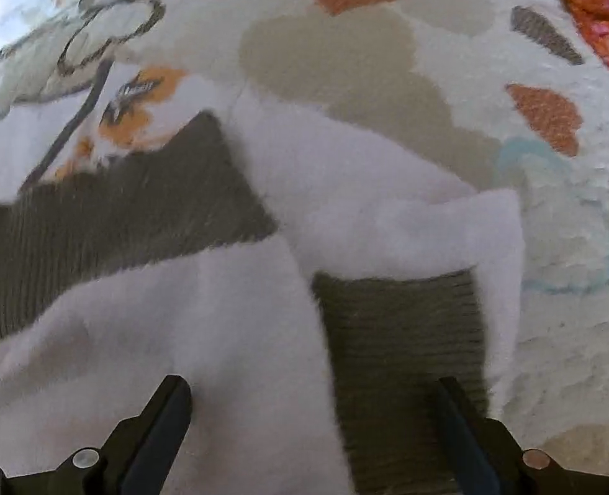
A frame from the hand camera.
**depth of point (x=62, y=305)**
0.120 m

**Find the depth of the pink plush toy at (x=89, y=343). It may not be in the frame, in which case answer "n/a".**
n/a

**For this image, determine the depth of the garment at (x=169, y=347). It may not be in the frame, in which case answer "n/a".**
0.120 m

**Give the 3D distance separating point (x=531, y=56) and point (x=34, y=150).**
0.344 m

